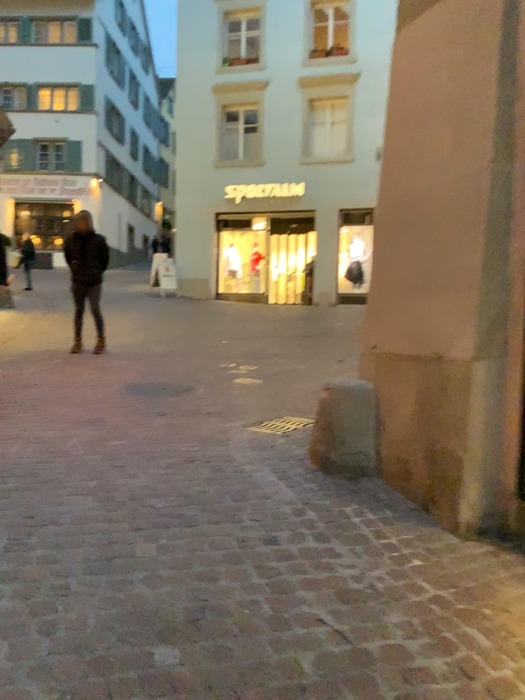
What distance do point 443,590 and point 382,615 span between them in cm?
31

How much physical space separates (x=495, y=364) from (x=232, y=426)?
198cm

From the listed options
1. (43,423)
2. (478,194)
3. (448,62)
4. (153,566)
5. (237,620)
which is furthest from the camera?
(43,423)

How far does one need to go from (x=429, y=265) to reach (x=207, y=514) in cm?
165

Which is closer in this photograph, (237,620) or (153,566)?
(237,620)

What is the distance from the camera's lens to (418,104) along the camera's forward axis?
311cm

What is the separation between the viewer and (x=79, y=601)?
77.2 inches

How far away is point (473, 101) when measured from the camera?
9.00 feet

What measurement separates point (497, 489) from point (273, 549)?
1.08 meters

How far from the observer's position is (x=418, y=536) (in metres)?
2.60

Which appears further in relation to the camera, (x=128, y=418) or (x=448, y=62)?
(x=128, y=418)

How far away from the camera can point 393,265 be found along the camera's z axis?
3213mm

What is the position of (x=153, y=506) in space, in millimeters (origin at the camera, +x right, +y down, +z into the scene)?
(-509, 768, 2723)

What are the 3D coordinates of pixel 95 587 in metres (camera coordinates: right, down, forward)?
(-0.58, 0.86, 2.04)

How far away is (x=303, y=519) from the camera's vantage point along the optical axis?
269cm

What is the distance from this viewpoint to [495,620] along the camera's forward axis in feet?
6.66

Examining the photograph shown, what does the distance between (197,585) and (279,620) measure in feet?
1.12

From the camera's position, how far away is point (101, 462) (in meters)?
3.25

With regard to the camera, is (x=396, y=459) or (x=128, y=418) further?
(x=128, y=418)

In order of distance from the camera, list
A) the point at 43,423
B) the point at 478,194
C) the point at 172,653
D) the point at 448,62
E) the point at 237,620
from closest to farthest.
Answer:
the point at 172,653
the point at 237,620
the point at 478,194
the point at 448,62
the point at 43,423

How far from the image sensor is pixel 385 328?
3.23 m

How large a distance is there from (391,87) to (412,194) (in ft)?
2.29

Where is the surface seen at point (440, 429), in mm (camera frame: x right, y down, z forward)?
(873, 425, 2830)
